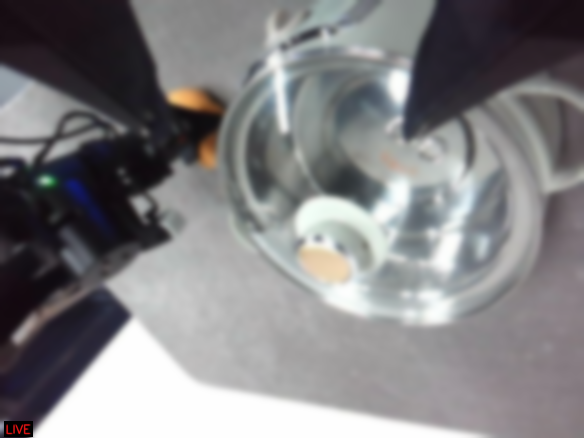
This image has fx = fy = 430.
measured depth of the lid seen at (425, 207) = 40.2 cm
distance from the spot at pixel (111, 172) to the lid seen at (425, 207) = 29.1 cm
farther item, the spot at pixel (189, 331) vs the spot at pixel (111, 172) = the spot at pixel (189, 331)
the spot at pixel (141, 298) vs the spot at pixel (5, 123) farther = the spot at pixel (141, 298)
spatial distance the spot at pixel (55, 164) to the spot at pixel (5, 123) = 52.6 cm
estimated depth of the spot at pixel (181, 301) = 89.5 cm
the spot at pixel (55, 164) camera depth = 36.8 cm
